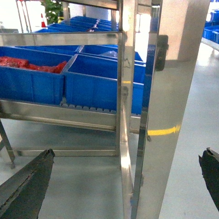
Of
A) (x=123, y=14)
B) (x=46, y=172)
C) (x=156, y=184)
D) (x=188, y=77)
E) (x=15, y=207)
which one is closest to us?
(x=15, y=207)

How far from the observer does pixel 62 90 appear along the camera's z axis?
907 mm

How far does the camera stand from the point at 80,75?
33.62 inches

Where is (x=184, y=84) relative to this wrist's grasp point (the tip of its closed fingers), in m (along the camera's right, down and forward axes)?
(0.063, -0.049, 0.075)

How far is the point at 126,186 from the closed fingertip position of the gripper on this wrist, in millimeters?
584

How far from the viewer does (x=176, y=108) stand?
18.5 centimetres

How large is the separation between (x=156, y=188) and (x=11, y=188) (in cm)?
21.3

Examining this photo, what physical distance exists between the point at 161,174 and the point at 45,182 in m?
0.172

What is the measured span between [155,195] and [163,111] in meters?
0.139

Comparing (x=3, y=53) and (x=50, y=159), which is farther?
(x=3, y=53)

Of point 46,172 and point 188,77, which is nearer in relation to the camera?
point 46,172

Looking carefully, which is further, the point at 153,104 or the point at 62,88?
the point at 62,88

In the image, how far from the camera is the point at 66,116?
2.971 feet

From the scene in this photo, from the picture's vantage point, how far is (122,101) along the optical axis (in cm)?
75.0

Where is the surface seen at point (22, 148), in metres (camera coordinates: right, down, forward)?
(-0.468, 0.207, 0.974)

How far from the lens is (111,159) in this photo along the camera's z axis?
3.292ft

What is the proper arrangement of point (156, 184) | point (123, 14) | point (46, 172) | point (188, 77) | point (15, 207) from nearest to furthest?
point (15, 207)
point (46, 172)
point (188, 77)
point (156, 184)
point (123, 14)

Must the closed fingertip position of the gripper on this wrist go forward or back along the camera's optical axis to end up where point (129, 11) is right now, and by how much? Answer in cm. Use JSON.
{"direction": "forward", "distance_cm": 52.0}

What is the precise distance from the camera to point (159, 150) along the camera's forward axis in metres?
0.204

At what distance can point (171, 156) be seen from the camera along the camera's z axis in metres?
0.214

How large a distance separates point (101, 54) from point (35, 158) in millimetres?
1403

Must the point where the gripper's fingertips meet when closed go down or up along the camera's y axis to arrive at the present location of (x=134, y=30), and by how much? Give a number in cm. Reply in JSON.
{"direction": "up", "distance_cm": 30.0}

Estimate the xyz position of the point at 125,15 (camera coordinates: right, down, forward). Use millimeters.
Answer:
(53, -318, 626)

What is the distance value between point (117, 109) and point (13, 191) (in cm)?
74.4

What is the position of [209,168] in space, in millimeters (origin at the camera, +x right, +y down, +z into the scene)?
(49, 29, 89)

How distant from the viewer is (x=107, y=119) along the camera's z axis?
3.001ft

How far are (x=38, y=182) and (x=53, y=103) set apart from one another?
0.874 m
